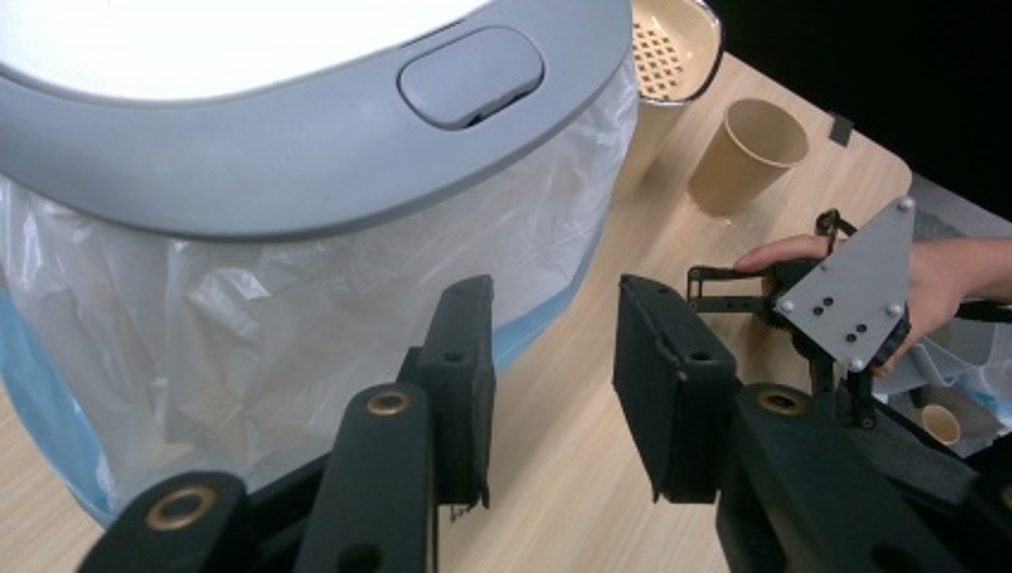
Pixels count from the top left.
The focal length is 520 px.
Pretend the robot grabs the cup and brings it to the grey lid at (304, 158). Does the gripper carry it left or right in the frame?
1: right
2: left
Answer: 2
i need to know: does the grey lid go farther from the camera or closer to the camera when it's moved to the cup?
1: farther
2: closer
Answer: 1
The gripper's maximum opening is 0.03 m. Is the cup narrow enough to go between the fingers?
1: Yes
2: No
Answer: 2
